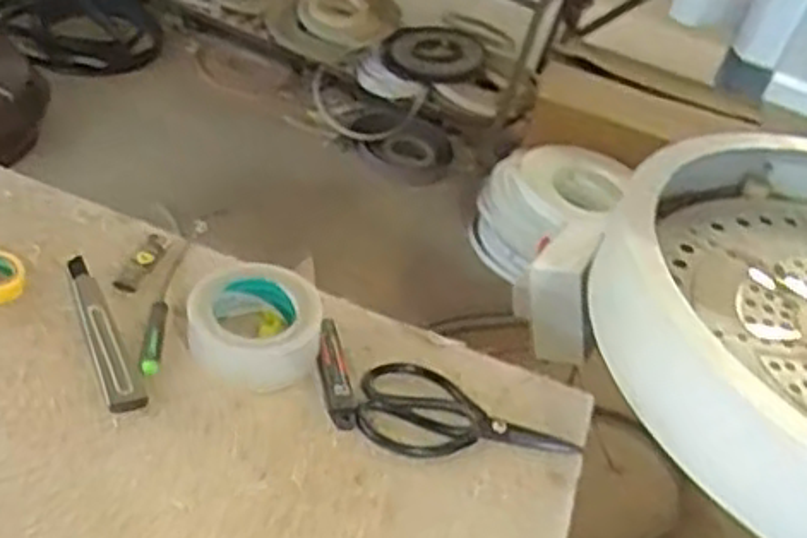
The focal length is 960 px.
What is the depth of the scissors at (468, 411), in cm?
81.6
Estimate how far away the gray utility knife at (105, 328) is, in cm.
82.7
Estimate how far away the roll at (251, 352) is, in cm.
83.7
